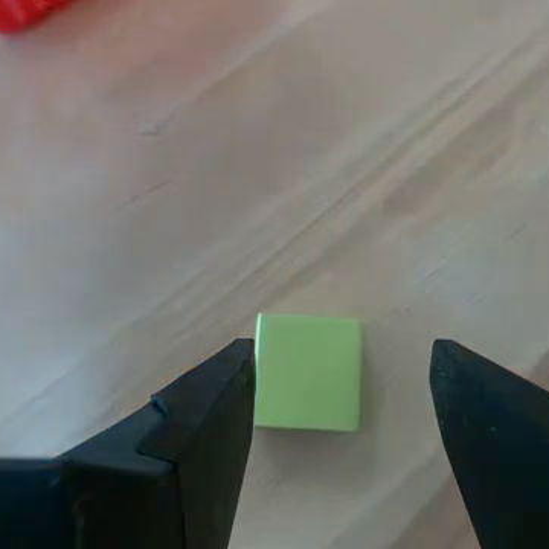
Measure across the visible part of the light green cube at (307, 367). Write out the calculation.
True size ≈ 3.3 cm
Opposite edges: (306, 428), (309, 315)
Size in the image = √((309 − 306)² + (428 − 315)²) = 113 px
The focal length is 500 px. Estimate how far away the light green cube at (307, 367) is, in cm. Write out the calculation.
Distance from the camera = focal length × true size ÷ size in the image = 500 × 3.3 ÷ 113 = 14.6 cm
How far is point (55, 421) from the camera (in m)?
0.15
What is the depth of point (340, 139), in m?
0.16
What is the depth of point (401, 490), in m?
0.15
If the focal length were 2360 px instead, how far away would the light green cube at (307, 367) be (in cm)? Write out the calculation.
Distance from the camera = focal length × true size ÷ size in the image = 2360 × 3.3 ÷ 113 = 68.9 cm
